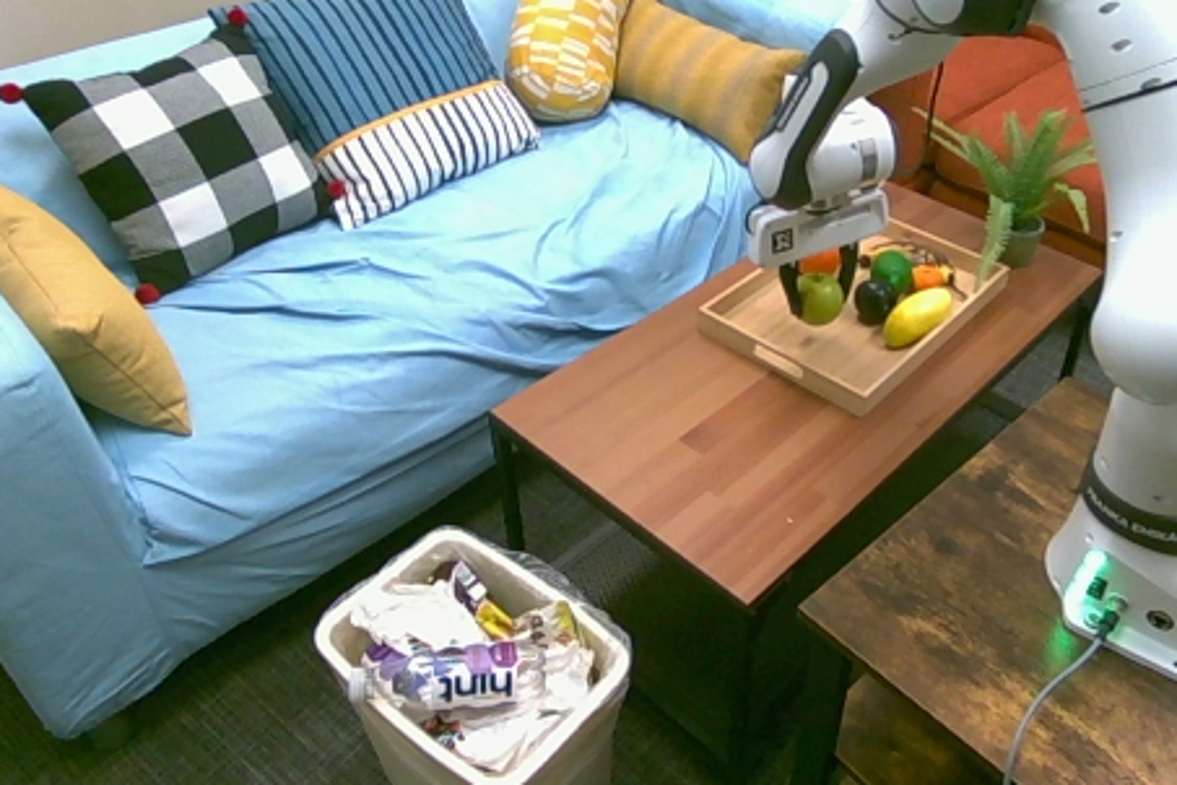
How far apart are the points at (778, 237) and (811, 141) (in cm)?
24.8
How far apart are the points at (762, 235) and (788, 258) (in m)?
0.06
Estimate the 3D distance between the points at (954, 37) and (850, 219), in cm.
40.0
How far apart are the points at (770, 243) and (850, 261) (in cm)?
14.0
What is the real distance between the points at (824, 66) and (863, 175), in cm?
18.0
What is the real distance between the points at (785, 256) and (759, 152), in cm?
20.6
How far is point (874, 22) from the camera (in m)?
1.01
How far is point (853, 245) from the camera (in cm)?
139.9
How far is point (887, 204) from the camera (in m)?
1.37
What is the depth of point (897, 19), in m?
0.99
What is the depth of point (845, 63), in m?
1.03
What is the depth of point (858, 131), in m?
1.19
